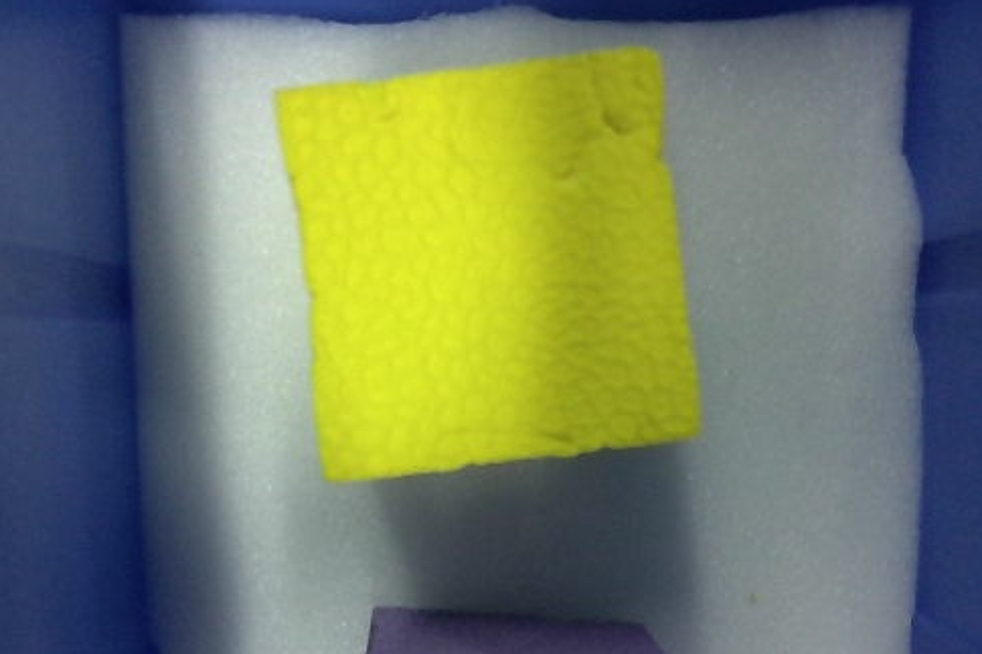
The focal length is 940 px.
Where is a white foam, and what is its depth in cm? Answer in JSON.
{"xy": [758, 539], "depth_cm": 20.2}
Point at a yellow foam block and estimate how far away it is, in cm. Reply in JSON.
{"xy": [488, 207], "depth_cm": 13.8}
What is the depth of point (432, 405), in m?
0.138
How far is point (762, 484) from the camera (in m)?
0.201
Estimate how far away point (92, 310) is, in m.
0.177
